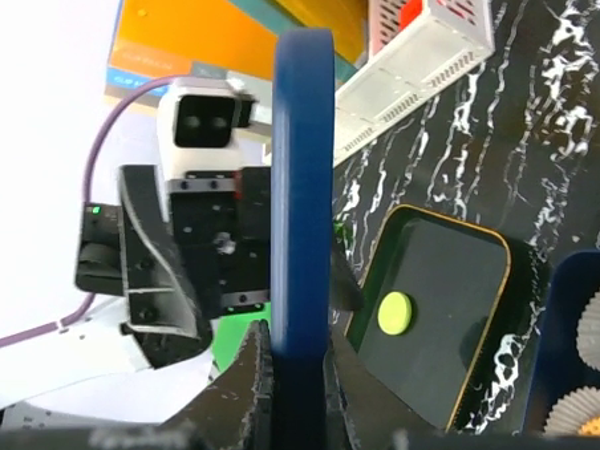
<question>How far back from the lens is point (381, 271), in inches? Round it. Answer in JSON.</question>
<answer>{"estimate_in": 22}</answer>
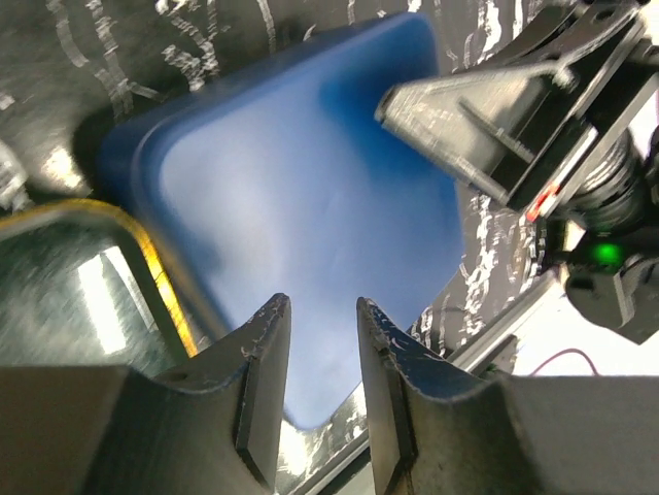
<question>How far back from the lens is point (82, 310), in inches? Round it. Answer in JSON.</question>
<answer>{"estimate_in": 8}</answer>
